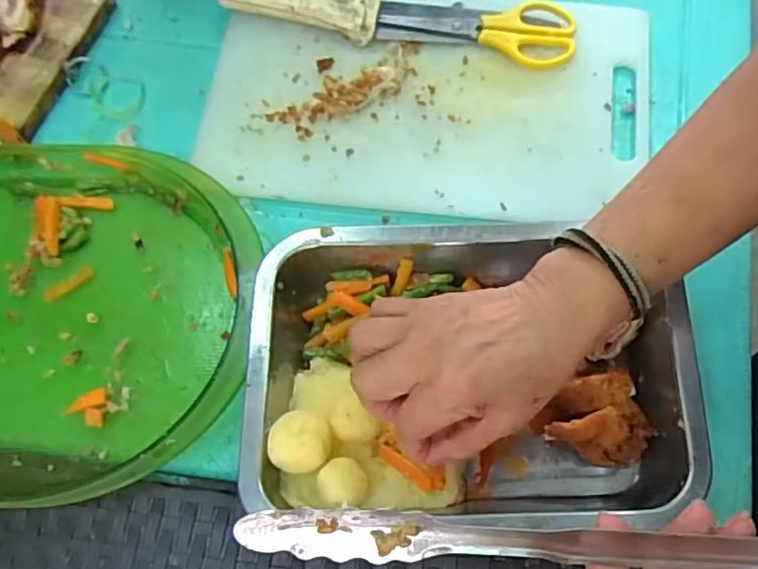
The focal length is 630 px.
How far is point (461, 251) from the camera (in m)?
0.360
